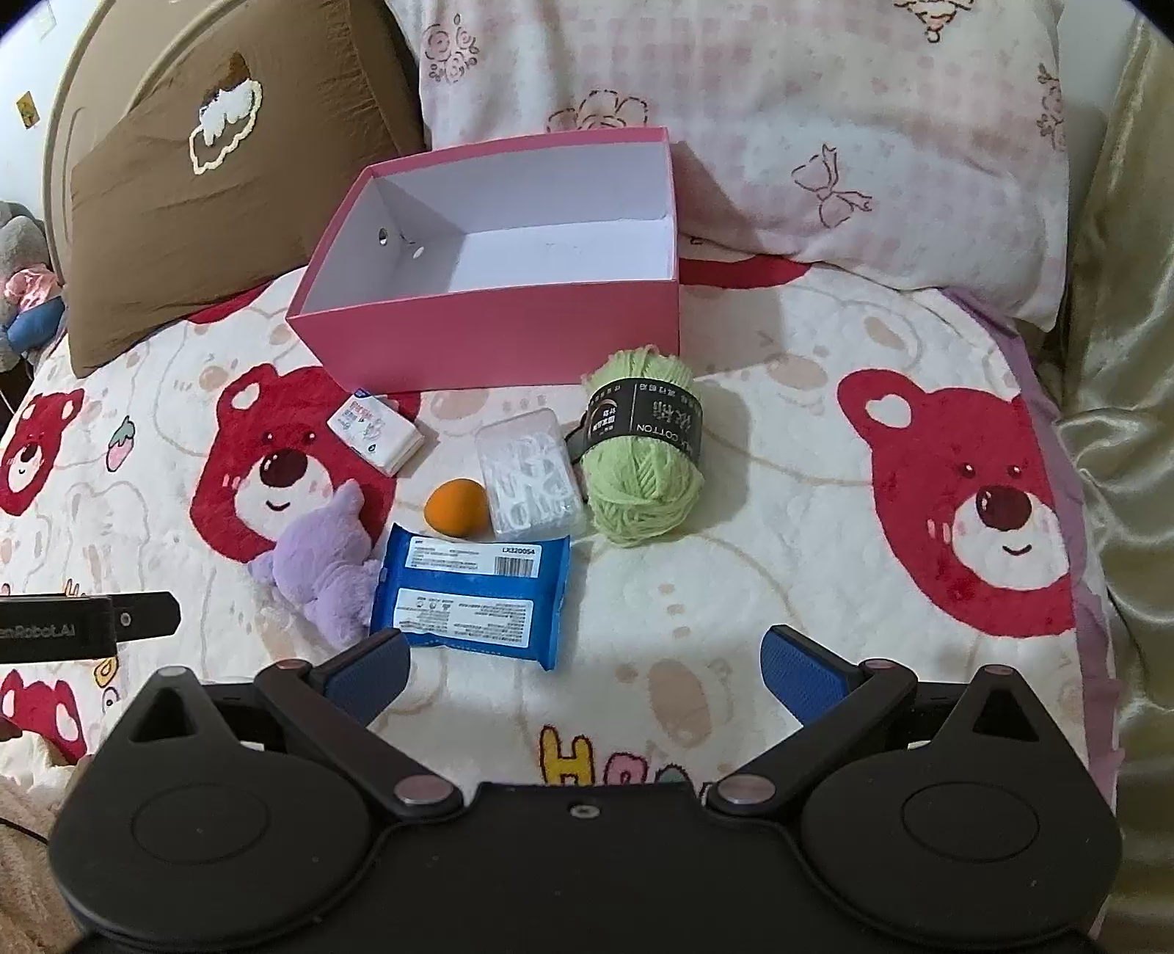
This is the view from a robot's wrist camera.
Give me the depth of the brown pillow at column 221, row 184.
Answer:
The brown pillow at column 221, row 184 sits about 43.1 cm away.
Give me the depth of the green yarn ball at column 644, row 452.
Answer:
The green yarn ball at column 644, row 452 sits about 30.1 cm away.
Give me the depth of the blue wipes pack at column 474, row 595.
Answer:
The blue wipes pack at column 474, row 595 sits about 32.8 cm away.
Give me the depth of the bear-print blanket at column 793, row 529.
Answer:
The bear-print blanket at column 793, row 529 sits about 33.6 cm away.
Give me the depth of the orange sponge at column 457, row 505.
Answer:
The orange sponge at column 457, row 505 sits about 34.6 cm away.
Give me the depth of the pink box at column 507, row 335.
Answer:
The pink box at column 507, row 335 sits about 35.8 cm away.
